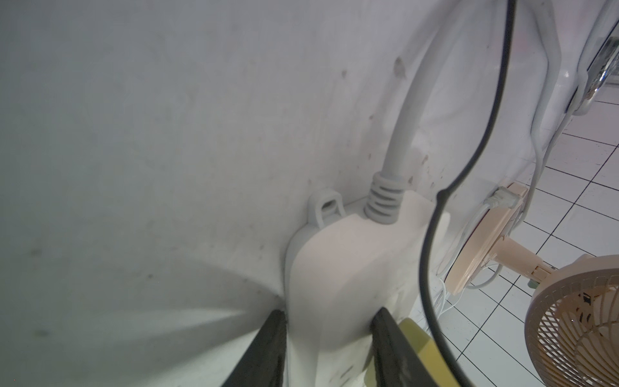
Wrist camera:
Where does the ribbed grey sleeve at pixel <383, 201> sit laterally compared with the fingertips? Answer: right by 2.3 cm
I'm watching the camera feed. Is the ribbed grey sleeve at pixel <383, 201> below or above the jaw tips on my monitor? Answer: above
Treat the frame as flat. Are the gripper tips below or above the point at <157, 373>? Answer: above
